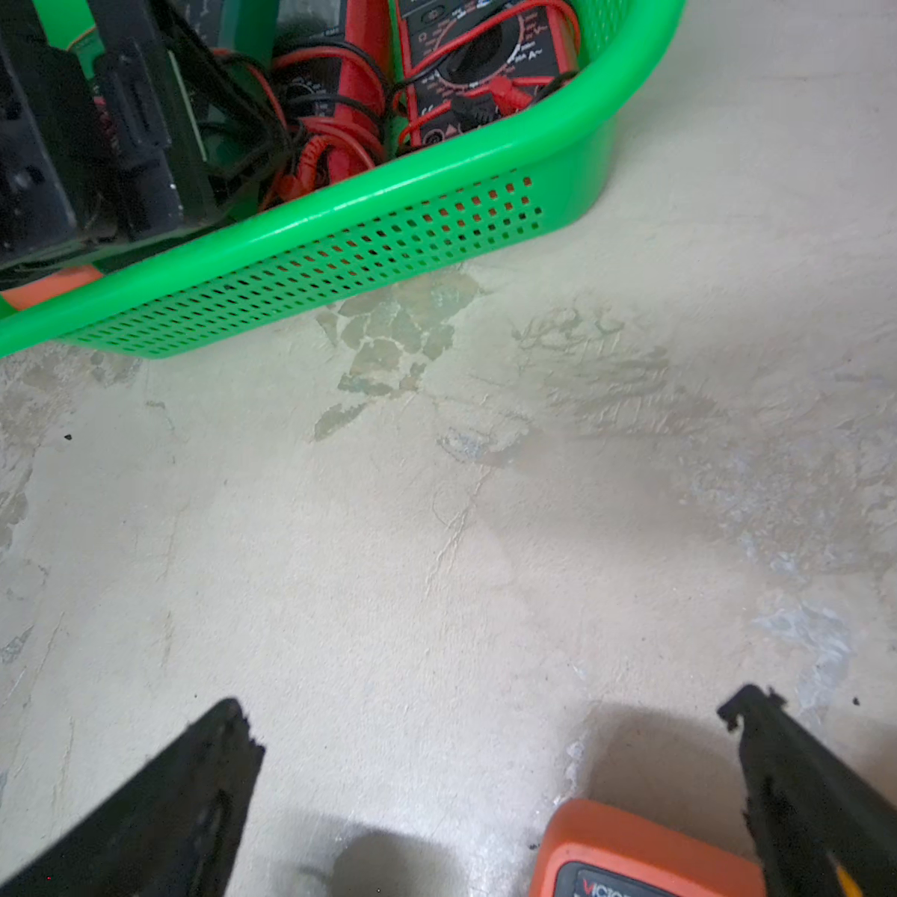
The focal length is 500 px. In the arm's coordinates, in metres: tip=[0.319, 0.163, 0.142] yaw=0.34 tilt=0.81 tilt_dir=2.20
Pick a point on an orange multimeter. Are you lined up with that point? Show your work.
Orange multimeter: pixel (608, 854)
Where the gripper would land if it went straight down: (581, 670)
Error right in the image ≈ 0.012 m
Error up in the image ≈ -0.044 m
Image right, in the arm's axes = (cos(yaw), sin(yaw)) = (cos(0.34), sin(0.34)) = (0.943, 0.333)
Image up, in the arm's axes = (-sin(yaw), cos(yaw)) = (-0.333, 0.943)
Move = error right · image right + error up · image up = 0.012 · (0.943, 0.333) + (-0.044) · (-0.333, 0.943) = (0.026, -0.037) m
Target = tip + move = (0.319, 0.163) + (0.026, -0.037) = (0.345, 0.126) m
Distance to move = √(0.026² + (-0.037)²) = 0.045 m
Lined up (within 0.02 m)? 0.045 ≥ 0.02, so no
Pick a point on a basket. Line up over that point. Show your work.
Basket: pixel (513, 179)
Where the gripper would land if it went straight down: (581, 670)
Error right in the image ≈ -0.011 m
Error up in the image ≈ 0.179 m
Image right, in the arm's axes = (cos(yaw), sin(yaw)) = (cos(0.34), sin(0.34)) = (0.943, 0.333)
Image up, in the arm's axes = (-sin(yaw), cos(yaw)) = (-0.333, 0.943)
Move = error right · image right + error up · image up = -0.011 · (0.943, 0.333) + 0.179 · (-0.333, 0.943) = (-0.070, 0.165) m
Target = tip + move = (0.319, 0.163) + (-0.070, 0.165) = (0.249, 0.328) m
Distance to move = √((-0.070)² + 0.165²) = 0.179 m
Lined up to begin with (within 0.02 m)? 0.179 ≥ 0.02, so no
